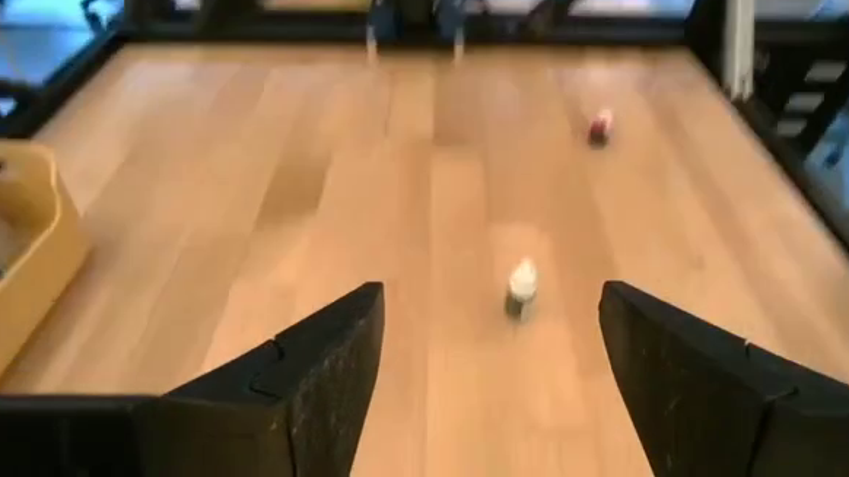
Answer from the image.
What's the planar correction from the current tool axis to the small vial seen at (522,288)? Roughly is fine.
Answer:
3 centimeters to the right; 9 centimeters down
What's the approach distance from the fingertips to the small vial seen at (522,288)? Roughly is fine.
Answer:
approx. 17 centimeters
